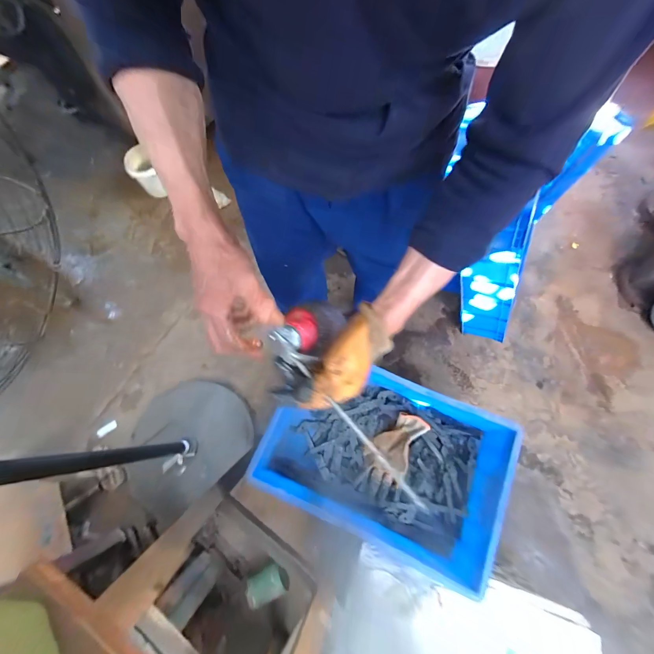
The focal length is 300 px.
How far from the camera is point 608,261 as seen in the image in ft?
4.250

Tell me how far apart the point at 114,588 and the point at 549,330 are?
1.481m

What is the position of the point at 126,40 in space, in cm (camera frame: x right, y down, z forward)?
(-18.8, -27.0, 28.0)

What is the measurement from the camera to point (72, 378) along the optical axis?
1.179 metres

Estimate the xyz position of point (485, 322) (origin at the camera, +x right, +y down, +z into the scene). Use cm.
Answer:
(56.4, -1.5, 105.9)

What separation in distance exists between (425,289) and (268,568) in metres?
1.018

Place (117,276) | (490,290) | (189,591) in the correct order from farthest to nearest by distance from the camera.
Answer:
(117,276) > (490,290) > (189,591)

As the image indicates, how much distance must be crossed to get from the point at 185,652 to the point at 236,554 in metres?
0.413

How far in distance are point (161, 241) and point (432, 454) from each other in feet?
4.448

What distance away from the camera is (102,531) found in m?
0.984

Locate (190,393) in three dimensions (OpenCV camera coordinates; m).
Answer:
(-0.514, 0.250, 1.121)

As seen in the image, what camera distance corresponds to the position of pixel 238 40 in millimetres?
273

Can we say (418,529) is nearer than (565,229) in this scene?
Yes

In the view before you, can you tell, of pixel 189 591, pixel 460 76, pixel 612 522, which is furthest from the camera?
pixel 612 522

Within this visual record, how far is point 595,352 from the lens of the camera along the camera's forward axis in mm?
1124

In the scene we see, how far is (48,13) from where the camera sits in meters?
1.016

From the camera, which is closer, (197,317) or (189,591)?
(189,591)

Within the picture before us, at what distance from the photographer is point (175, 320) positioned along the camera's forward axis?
1.246m

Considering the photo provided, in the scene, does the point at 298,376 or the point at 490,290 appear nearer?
the point at 298,376

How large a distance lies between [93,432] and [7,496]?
35.0cm

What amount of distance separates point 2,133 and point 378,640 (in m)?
2.607

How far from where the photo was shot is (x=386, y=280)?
646mm

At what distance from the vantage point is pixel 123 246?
54.68 inches
